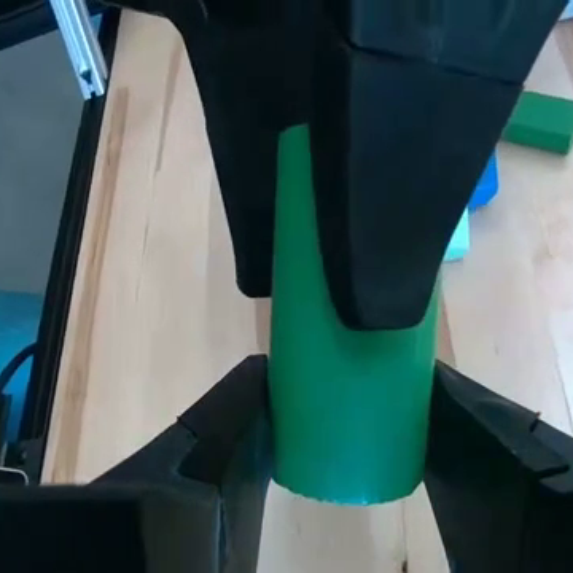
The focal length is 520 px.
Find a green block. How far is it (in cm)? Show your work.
Position in the image: (548, 118)
Opposite edges: (539, 147), (551, 96)
Size in the image = sqrt((551 - 539)^2 + (147 - 96)^2) = 52 px
True size: about 2.8 cm
Distance = focal length * true size / size in the image = 520 * 2.8 / 52 = 28.0 cm
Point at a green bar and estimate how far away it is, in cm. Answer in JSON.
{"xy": [350, 376], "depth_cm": 8.5}
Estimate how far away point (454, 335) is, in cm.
25.3
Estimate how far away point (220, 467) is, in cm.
6.4
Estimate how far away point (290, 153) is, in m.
0.09
